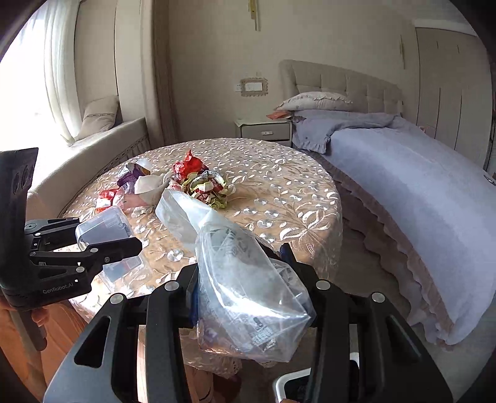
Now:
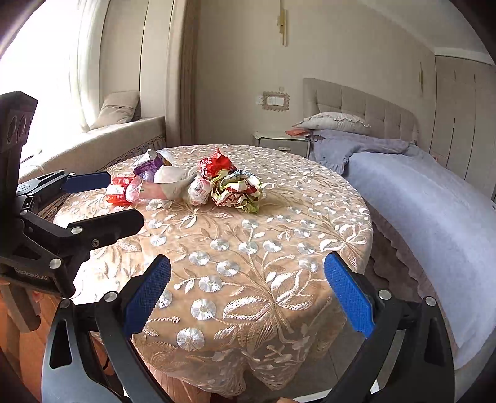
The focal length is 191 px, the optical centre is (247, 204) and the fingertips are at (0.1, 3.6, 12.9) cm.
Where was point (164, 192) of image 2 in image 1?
[144, 200]
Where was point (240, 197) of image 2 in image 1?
[208, 197]
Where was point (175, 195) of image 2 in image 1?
[154, 200]
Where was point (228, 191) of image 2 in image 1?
[196, 192]
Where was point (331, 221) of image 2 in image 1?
[295, 209]
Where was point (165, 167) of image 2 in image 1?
[142, 177]
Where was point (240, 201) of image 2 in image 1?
[208, 200]
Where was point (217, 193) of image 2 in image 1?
[188, 195]
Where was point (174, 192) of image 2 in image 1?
[152, 199]
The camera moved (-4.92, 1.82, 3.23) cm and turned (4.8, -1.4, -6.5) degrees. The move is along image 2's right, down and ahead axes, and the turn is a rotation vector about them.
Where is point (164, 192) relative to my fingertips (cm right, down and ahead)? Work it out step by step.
Same point in image 1: (144, 200)
Lens distortion: too large to triangulate
Depth ≈ 30.3 cm
Right of the camera ≈ -14.1 cm
Down from the camera ≈ -1.9 cm
From the fingertips = (right, down, depth) − fingertips = (-14.1, -1.9, 30.3) − (0.1, 3.6, 12.9) = (-14.2, -5.5, 17.4) cm
Would the fingertips close on that exact spot? no
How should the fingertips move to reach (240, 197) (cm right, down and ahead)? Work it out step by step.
Same point in image 1: (208, 197)
Lens distortion: small
With the camera's turn undone = (208, 197) rotated by (-4.8, 1.4, 6.5) degrees = (213, 209)
Shift in x = 213 − 240 = -27 px
Pixels from centre = 213 − 247 = -34 px
Depth = (focal length × move right − pixels from centre × move ahead) ÷ shift = (191 × (-4.92) − (-34) × 3.23) ÷ (-27) = (-939.72 − (-109.82)) ÷ (-27) = -829.9 ÷ (-27) = 30.7 cm
Right of the camera = (x − centre x) × depth ÷ focal length = (240 − 247) × 30.7 ÷ 191 = -1.1 cm
Down from the camera = (y − centre y) × depth ÷ focal length = (197 − 204) × 30.7 ÷ 191 = -1.1 cm
From the fingertips = (right, down, depth) − fingertips = (-1.1, -1.1, 30.7) − (0.1, 3.6, 12.9) = (-1.2, -4.7, 17.8) cm
Would the fingertips close on that exact spot? no
